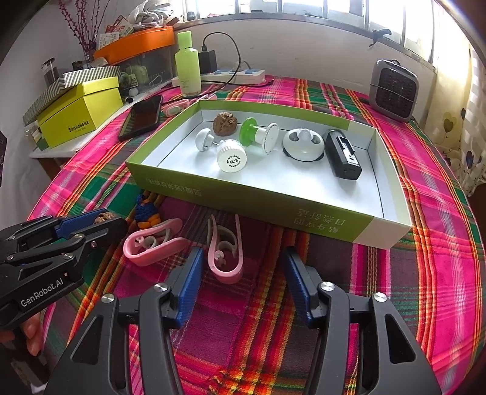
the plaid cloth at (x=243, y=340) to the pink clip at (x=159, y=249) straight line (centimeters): 8.0
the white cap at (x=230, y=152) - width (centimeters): 2.7
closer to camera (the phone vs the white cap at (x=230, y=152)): white cap
